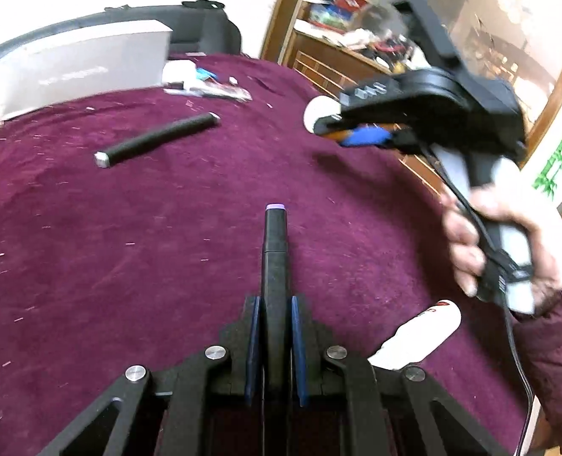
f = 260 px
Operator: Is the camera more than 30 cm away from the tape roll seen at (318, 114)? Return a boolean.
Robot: false
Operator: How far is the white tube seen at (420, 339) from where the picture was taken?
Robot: approximately 14.3 cm
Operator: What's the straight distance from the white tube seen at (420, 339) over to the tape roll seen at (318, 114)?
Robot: approximately 20.6 cm
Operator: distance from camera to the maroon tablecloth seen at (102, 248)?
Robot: approximately 14.6 cm
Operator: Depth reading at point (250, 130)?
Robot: approximately 30.0 cm
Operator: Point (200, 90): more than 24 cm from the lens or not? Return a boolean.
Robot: true
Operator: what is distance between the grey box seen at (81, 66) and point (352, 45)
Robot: approximately 103.9 cm
